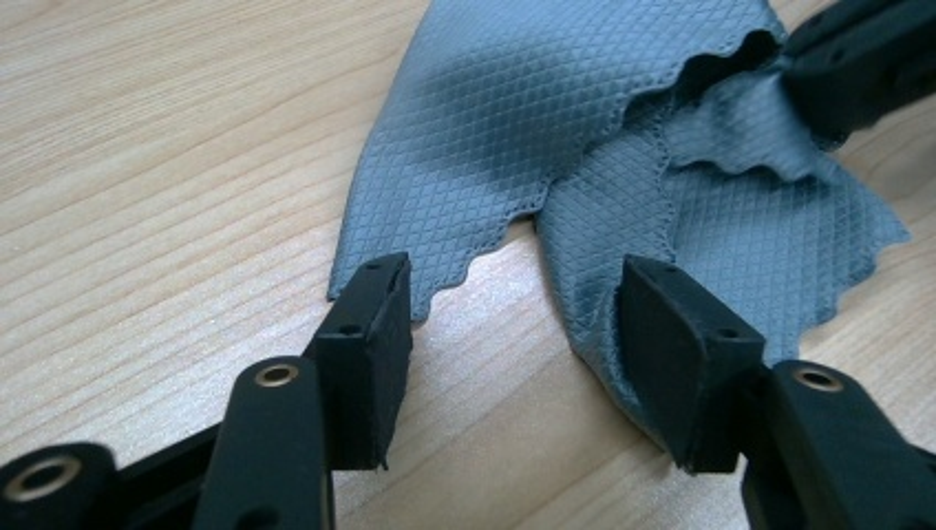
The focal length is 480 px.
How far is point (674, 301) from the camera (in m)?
0.07
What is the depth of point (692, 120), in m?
0.12
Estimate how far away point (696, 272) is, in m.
0.10
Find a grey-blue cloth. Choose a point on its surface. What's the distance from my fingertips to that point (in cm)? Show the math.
Where the fingertips would meet: at (509, 297), depth ≈ 11.4 cm
Grey-blue cloth: at (590, 113), depth ≈ 10.2 cm
Forward = object depth - fingertip depth = 10.2 - 11.4 = -1.2 cm
Right of the fingertips ≈ 1.7 cm
Down from the fingertips ≈ -4.0 cm
Total distance = √(forward² + right² + down²) = √((-1.2)² + 1.7² + (-4.0)²) = 4.5 cm
